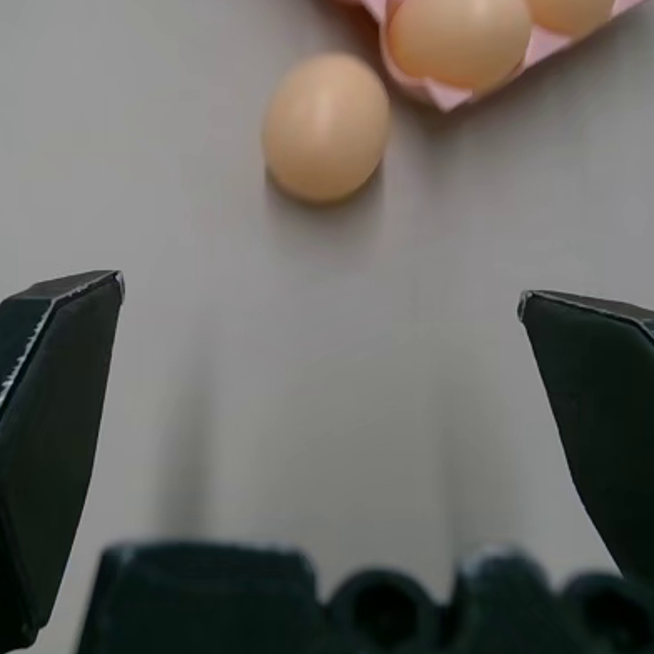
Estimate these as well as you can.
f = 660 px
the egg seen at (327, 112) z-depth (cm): 20
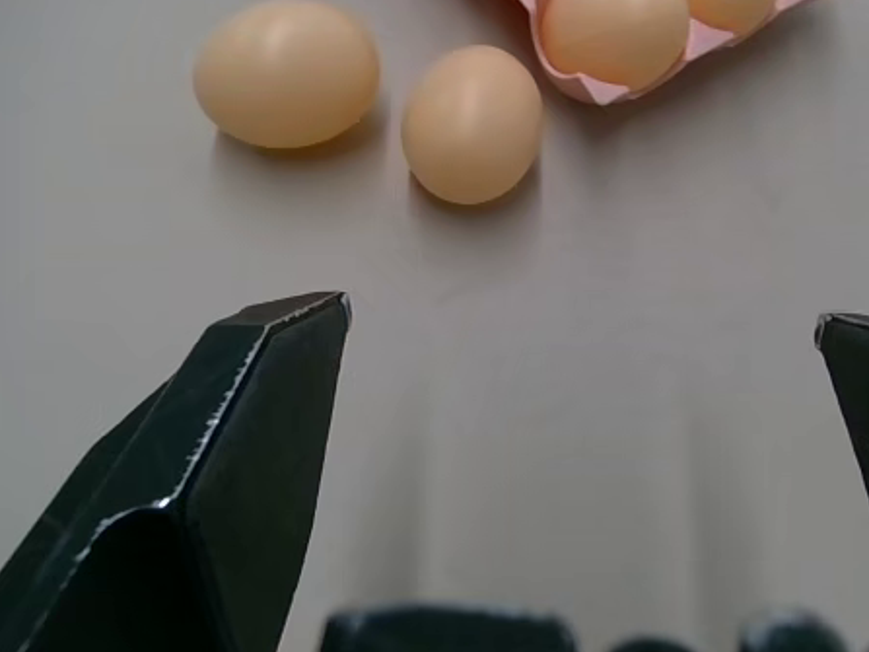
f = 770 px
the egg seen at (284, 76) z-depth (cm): 20
